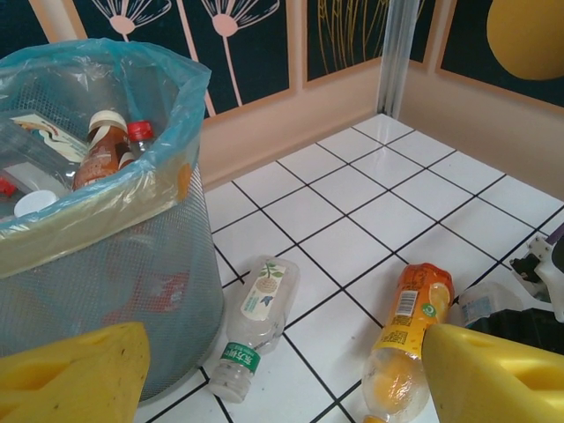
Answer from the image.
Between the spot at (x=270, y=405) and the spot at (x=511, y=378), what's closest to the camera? spot at (x=511, y=378)
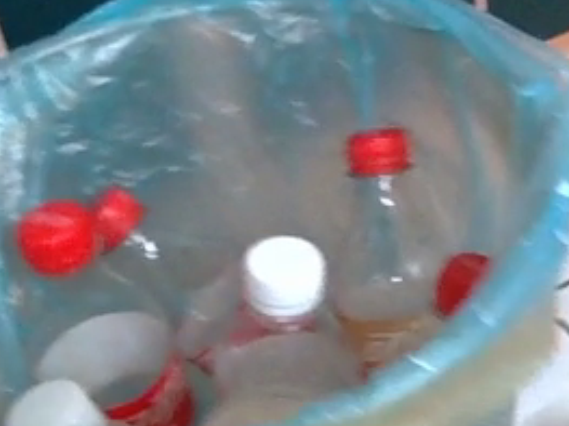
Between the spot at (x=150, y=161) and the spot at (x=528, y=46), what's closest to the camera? spot at (x=528, y=46)
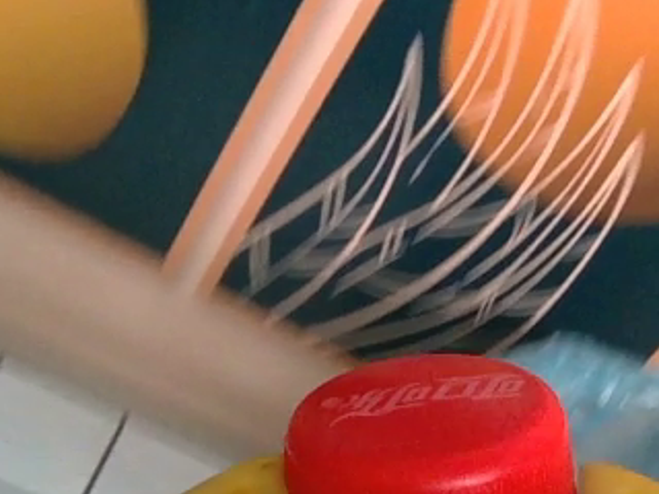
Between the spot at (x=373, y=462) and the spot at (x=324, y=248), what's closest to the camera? spot at (x=373, y=462)
